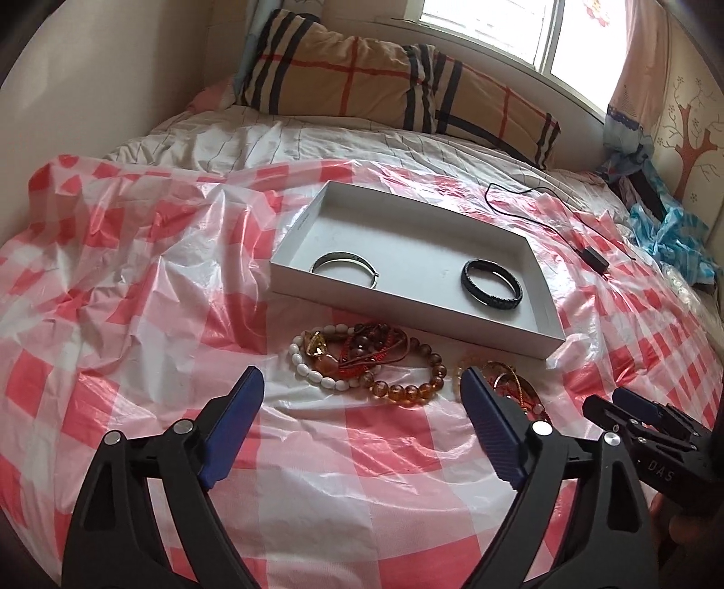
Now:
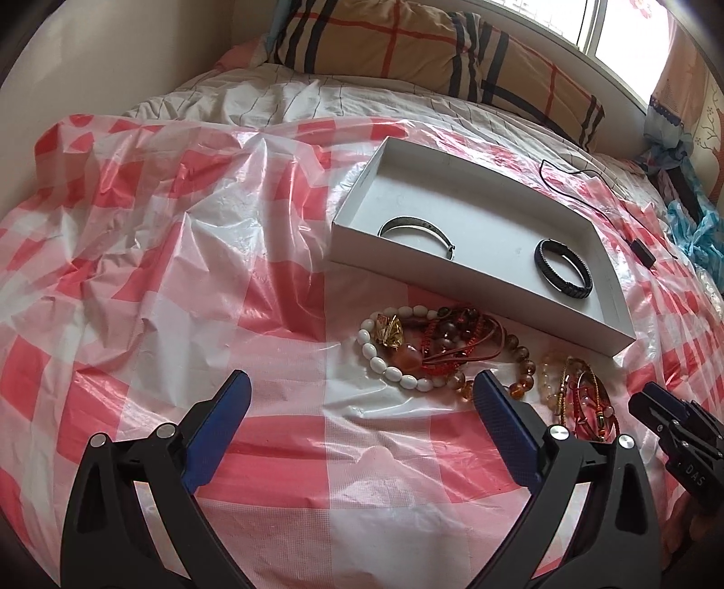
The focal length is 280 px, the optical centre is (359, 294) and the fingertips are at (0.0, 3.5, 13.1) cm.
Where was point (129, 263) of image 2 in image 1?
[117, 294]
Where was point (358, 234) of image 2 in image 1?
[292, 271]
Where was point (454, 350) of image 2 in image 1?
[364, 356]
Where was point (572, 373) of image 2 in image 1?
[492, 375]
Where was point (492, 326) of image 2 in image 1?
[402, 337]
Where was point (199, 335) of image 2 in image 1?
[171, 349]
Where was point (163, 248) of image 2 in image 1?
[144, 283]
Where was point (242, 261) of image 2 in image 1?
[204, 294]
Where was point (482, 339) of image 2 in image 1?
[389, 348]
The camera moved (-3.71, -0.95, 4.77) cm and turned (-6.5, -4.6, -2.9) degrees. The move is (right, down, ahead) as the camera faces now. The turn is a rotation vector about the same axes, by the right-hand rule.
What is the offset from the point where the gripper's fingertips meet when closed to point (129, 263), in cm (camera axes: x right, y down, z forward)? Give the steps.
Match in image 1: (117, 294)
Lens distortion: too large to triangulate
Depth by eye ≈ 16.0 cm
Right of the camera ≈ -17.8 cm
Down from the camera ≈ -2.5 cm
Offset = (right, down, depth) − fingertips = (-17.8, -2.5, 16.0) − (0.0, 3.5, 13.1) = (-17.8, -6.0, 2.9) cm
Between the fingers? no
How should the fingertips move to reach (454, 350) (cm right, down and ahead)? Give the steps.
Match in image 1: (364, 356)
Lens distortion: small
Corrected for the turn = (364, 356) rotated by (6.5, 4.6, 2.9) degrees = (384, 324)
Disparity in x = 384 − 454 = -70 px
Pixels from centre = 384 − 359 = 25 px
Depth = (focal length × move right − pixels from centre × move ahead) / disparity = (280 × (-3.71) − 25 × 4.77) / (-70) = (-1038.8 − 119.25) / (-70) = -1158.05 / (-70) = 16.5 cm
Right of the camera ≈ 5.9 cm
Down from the camera ≈ 3.4 cm
Offset = (right, down, depth) − fingertips = (5.9, 3.4, 16.5) − (0.0, 3.5, 13.1) = (5.9, -0.1, 3.4) cm
Between the fingers? no
